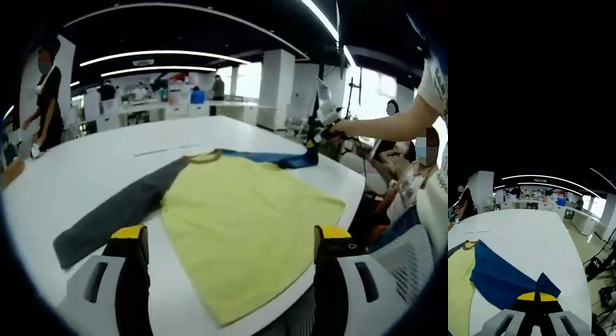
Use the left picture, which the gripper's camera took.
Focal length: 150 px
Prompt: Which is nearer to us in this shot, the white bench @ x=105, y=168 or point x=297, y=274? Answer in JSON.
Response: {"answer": "point x=297, y=274"}

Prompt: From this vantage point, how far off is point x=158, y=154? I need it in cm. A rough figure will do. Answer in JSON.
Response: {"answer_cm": 49}

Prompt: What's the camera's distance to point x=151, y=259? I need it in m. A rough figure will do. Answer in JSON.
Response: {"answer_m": 0.17}

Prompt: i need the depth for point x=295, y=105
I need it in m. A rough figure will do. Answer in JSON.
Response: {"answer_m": 4.30}

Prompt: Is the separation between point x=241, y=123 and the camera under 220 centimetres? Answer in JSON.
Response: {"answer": true}

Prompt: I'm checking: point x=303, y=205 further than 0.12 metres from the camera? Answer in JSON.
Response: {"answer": true}

